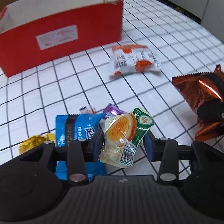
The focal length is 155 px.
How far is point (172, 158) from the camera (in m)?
0.076
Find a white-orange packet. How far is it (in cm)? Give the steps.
Location: (135, 59)
Opposite edges: (111, 61), (157, 57)
Size in the image = √((157 − 111)² + (61 − 57)²) = 46 px
True size ≈ 8.9 cm
Distance from the camera = focal length × true size / size in the image = 155 × 8.9 / 46 = 30.0 cm
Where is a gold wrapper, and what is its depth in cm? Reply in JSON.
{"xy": [35, 141], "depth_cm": 16.5}
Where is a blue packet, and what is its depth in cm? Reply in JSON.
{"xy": [75, 129], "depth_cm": 18.6}
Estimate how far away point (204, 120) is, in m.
0.156
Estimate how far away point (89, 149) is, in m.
0.100
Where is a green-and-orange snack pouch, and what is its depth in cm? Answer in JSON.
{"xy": [124, 135], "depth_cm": 14.2}
